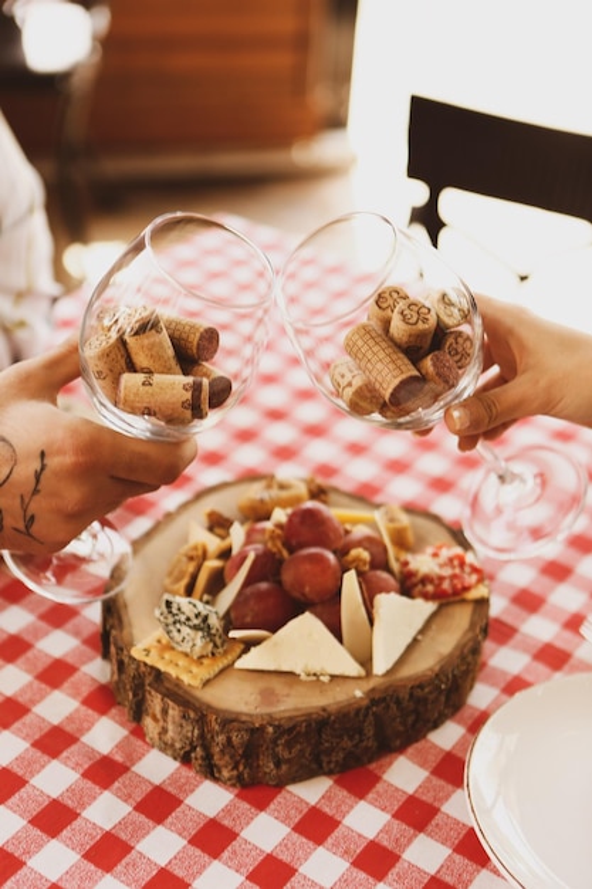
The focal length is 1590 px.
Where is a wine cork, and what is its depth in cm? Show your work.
Pixel: (163, 396)
Opposite edges: (118, 391), (207, 402)
Size in the image = √((207 - 118)² + (402 - 391)²) = 90 px
Real size ≈ 4.0 cm
Distance = focal length · real size / size in the image = 1590 · 4.0 / 90 = 70.7 cm
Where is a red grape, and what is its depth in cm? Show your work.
Pixel: (263, 607)
Opposite edges: (230, 611), (297, 604)
Size in the image = √((297 - 230)² + (611 - 604)²) = 67 px
Real size ≈ 3.4 cm
Distance = focal length · real size / size in the image = 1590 · 3.4 / 67 = 80.7 cm
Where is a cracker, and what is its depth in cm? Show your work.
Pixel: (183, 662)
Opposite edges: (131, 652), (230, 665)
Size in the image = √((230 - 131)² + (665 - 652)²) = 100 px
Real size ≈ 5.0 cm
Distance = focal length · real size / size in the image = 1590 · 5.0 / 100 = 79.5 cm
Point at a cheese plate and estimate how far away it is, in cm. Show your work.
Pixel: (287, 702)
Opposite edges: (105, 656), (469, 688)
Size in the image = √((469 - 105)² + (688 - 656)²) = 365 px
Real size ≈ 18.2 cm
Distance = focal length · real size / size in the image = 1590 · 18.2 / 365 = 79.3 cm
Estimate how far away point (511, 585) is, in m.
0.92
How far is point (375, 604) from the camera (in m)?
0.81
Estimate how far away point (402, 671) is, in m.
0.80
